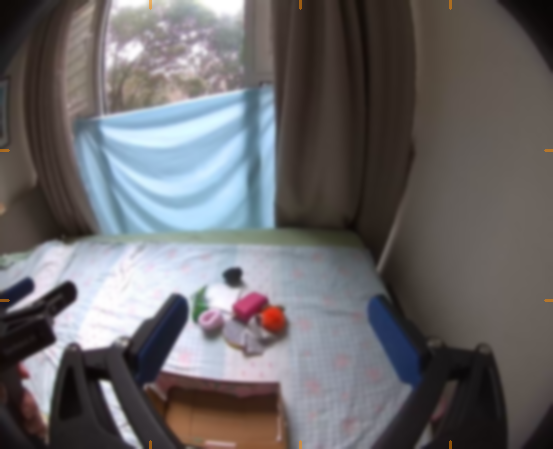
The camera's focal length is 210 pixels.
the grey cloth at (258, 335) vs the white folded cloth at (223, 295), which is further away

The white folded cloth.

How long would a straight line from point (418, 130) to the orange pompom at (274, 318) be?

86.2 centimeters.

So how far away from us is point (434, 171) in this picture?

57.3 centimeters.

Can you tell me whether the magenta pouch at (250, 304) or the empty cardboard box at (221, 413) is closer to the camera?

The empty cardboard box.

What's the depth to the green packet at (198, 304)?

60.7 centimeters.

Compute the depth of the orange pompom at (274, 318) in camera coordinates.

55.6 centimeters.

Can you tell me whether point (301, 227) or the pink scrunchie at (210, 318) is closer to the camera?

The pink scrunchie at (210, 318).

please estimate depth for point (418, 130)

62.3 centimeters.

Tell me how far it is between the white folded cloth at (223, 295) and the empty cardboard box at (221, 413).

38.7 centimeters.

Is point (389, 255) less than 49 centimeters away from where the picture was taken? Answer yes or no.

No.

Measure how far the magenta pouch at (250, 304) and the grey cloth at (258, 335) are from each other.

9.7 centimeters.

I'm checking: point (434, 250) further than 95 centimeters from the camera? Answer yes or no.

No.

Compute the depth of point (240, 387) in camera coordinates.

37.7 centimeters.

